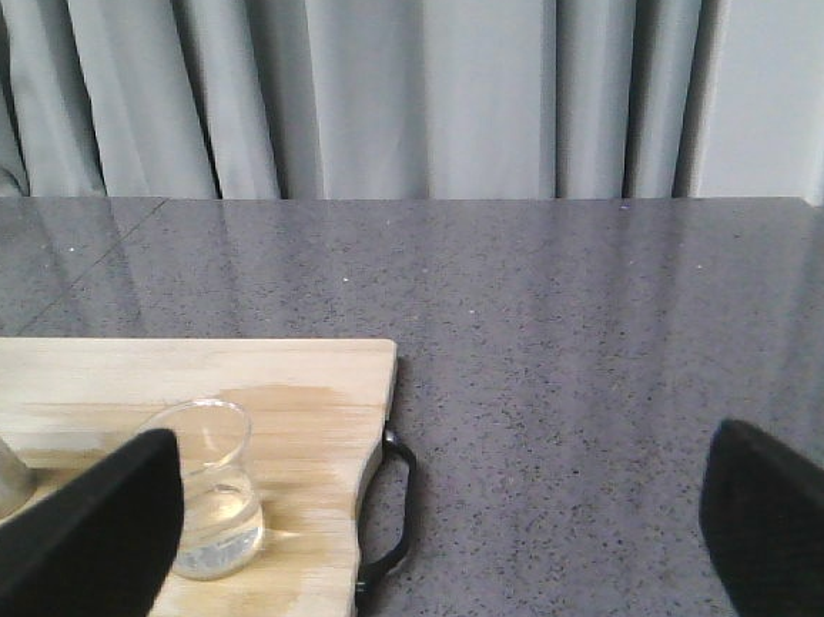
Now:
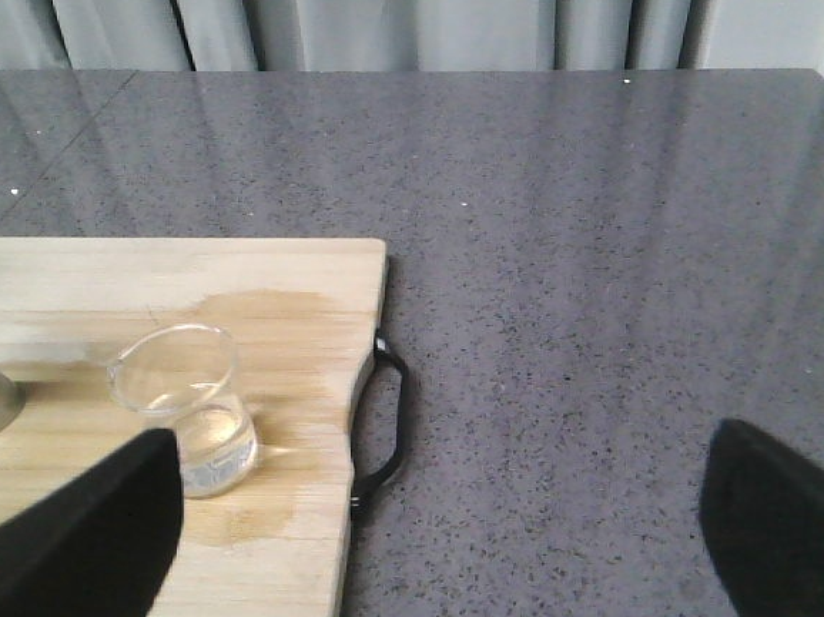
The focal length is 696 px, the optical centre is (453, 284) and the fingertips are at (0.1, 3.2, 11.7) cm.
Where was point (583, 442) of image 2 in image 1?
[594, 534]
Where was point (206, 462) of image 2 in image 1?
[211, 543]
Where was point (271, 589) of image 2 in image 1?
out of view
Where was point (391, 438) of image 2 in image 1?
[398, 528]
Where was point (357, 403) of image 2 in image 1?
[364, 493]
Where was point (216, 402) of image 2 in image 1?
[227, 483]
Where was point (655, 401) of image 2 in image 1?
[664, 494]
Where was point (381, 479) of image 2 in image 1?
[387, 567]
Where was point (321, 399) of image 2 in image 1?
[329, 486]
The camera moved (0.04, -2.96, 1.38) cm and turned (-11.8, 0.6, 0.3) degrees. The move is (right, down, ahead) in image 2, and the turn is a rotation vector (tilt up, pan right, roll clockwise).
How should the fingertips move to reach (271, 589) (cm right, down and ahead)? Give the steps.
Same point in image 1: out of view, so can't triangulate
Estimated depth ≈ 26.8 cm
Right of the camera ≈ -6.9 cm
Down from the camera ≈ 11.6 cm
From the fingertips = (right, down, depth) − fingertips = (-6.9, 11.6, 26.8) − (0.1, 3.2, 11.7) = (-7.0, 8.4, 15.1) cm
Between the fingers? no
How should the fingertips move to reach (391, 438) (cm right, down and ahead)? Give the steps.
Same point in image 1: (398, 528)
Lens distortion: small
Corrected for the turn = (398, 528) rotated by (11.8, -0.6, -0.3) degrees = (394, 376)
Disparity in y = 376 − 438 = -62 px
Pixels from centre = 376 − 284 = 92 px
Depth = (focal length × move down − pixels from centre × move ahead) / disparity = (696 × (-2.96) − 92 × 1.38) / (-62) = (-2060.16 − 126.96) / (-62) = -2187.12 / (-62) = 35.3 cm
Right of the camera = (x − centre x) × depth / focal length = (391 − 453) × 35.3 / 696 = -3.1 cm
Down from the camera = (y − centre y) × depth / focal length = (438 − 284) × 35.3 / 696 = 7.8 cm
From the fingertips = (right, down, depth) − fingertips = (-3.1, 7.8, 35.3) − (0.1, 3.2, 11.7) = (-3.2, 4.6, 23.6) cm
Between the fingers? no
